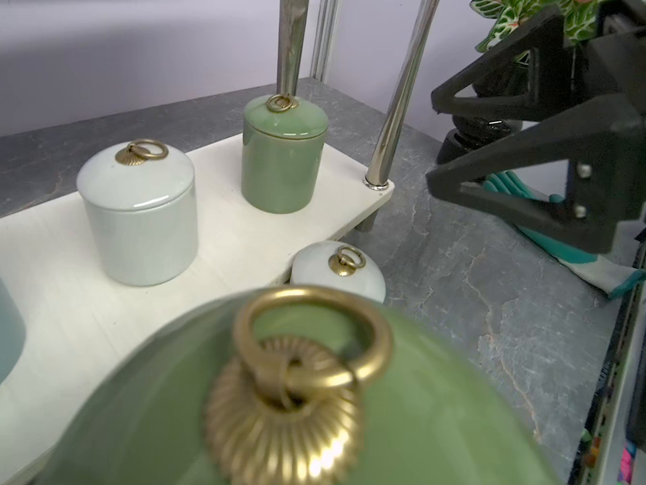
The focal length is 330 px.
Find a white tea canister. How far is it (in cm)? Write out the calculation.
Pixel: (137, 190)
Edge pixels: (124, 143), (168, 279)
Apparent span = √((168 - 124)² + (279 - 143)²) = 143 px
True span ≈ 9.8 cm
Distance = focal length · true span / apparent span = 330 · 9.8 / 143 = 22.6 cm
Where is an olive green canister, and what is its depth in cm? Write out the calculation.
Pixel: (283, 137)
Edge pixels: (242, 152), (320, 157)
Apparent span = √((320 - 242)² + (157 - 152)²) = 78 px
True span ≈ 7.3 cm
Distance = focal length · true span / apparent span = 330 · 7.3 / 78 = 30.9 cm
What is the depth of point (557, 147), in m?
0.124
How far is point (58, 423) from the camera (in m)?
0.179
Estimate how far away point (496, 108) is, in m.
0.209
